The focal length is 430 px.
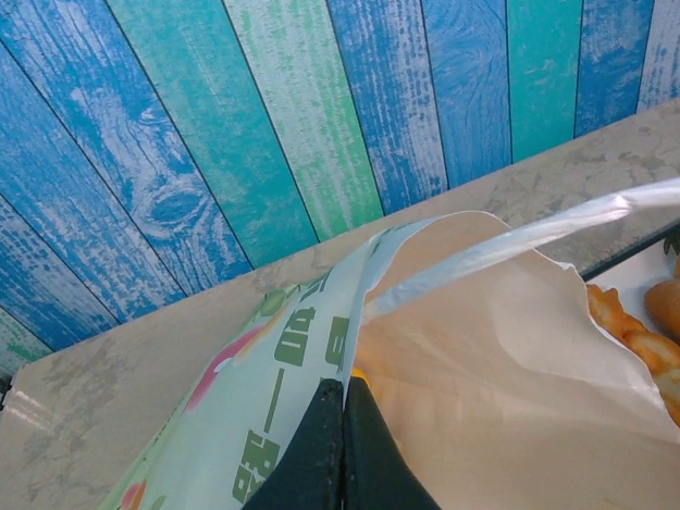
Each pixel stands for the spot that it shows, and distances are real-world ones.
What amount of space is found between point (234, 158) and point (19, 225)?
24.2 centimetres

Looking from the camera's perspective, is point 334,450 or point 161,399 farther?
point 161,399

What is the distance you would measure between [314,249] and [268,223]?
0.221 feet

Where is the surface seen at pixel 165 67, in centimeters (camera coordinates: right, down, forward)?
(-16.9, -18.2, 40.9)

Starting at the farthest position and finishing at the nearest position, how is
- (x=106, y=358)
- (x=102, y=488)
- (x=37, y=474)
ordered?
(x=106, y=358)
(x=37, y=474)
(x=102, y=488)

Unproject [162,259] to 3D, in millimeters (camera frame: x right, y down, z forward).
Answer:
(-220, 5, 525)

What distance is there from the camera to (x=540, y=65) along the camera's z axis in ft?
1.667

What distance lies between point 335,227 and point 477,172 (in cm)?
20.5

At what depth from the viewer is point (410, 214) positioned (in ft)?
1.779

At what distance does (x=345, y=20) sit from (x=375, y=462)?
1.488 feet

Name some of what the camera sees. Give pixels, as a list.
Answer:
- bag [501, 351]

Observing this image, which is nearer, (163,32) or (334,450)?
(334,450)

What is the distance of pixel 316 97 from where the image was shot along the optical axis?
0.463m

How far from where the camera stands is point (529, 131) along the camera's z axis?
55.6 cm

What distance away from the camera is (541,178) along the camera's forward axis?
521 millimetres

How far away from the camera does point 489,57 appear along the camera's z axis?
0.487 metres

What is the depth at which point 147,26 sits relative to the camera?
1.265 feet

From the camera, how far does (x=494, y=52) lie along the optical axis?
1.592 ft
